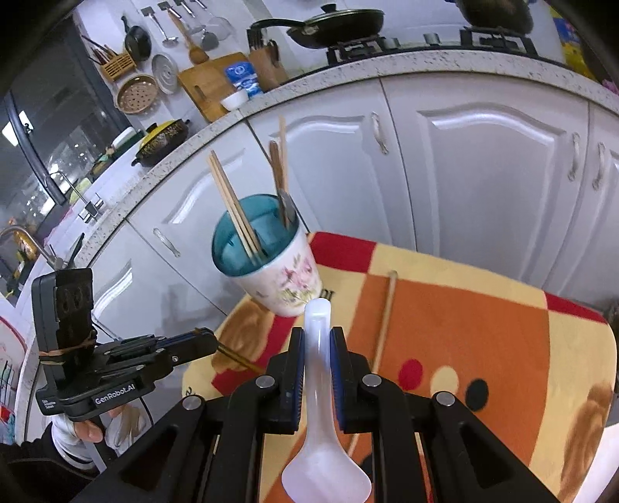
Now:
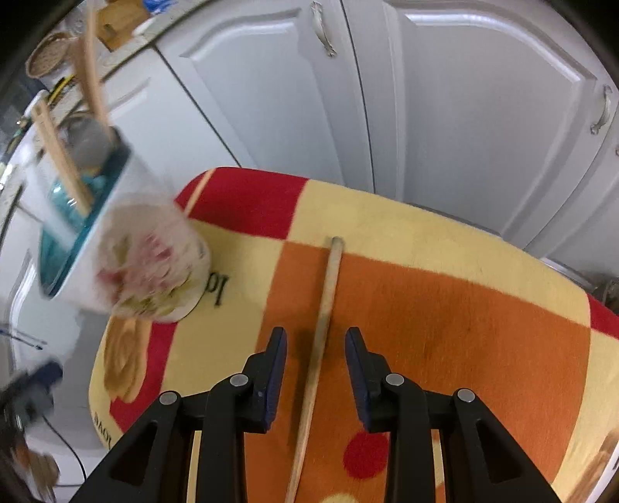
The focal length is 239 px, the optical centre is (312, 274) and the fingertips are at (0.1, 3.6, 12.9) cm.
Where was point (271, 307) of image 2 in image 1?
[359, 307]
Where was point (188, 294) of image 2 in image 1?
[311, 297]
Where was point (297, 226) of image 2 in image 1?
[373, 266]
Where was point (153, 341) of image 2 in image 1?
[273, 330]
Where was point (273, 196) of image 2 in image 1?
[357, 250]
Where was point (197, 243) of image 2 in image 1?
[317, 271]
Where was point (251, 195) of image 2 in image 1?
[343, 249]
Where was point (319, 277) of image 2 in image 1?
[385, 291]
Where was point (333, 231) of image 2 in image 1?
[391, 268]
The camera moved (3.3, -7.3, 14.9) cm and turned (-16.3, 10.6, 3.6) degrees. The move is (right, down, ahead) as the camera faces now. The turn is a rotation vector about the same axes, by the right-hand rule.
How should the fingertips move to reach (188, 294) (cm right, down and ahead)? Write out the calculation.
Same point in image 1: (311, 297)
Lens distortion: too large to triangulate
Depth ≈ 16.5 cm
Right of the camera ≈ -9.4 cm
Down from the camera ≈ 1.5 cm
From the fingertips = (right, down, depth) − fingertips = (-9.4, 1.5, 16.5) − (0.1, 3.6, 12.9) = (-9.5, -2.1, 3.6) cm
Between the fingers? no
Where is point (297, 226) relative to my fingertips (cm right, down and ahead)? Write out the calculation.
Same point in image 1: (373, 266)
Lens distortion: small
Corrected for the turn = (373, 266) rotated by (16.3, -10.6, -3.6) degrees = (326, 194)
Disparity in y = 194 − 226 = -32 px
Pixels from centre = 194 − 274 = -80 px
Depth = (focal length × move down − pixels from centre × move ahead) / disparity = (239 × (-7.3) − (-80) × 14.9) / (-32) = (-1744.7 − (-1192)) / (-32) = -552.7 / (-32) = 17.3 cm
Right of the camera = (x − centre x) × depth / focal length = (297 − 312) × 17.3 / 239 = -1.1 cm
Down from the camera = (y − centre y) × depth / focal length = (226 − 274) × 17.3 / 239 = -3.5 cm
From the fingertips = (right, down, depth) − fingertips = (-1.1, -3.5, 17.3) − (0.1, 3.6, 12.9) = (-1.2, -7.1, 4.4) cm
Between the fingers? no
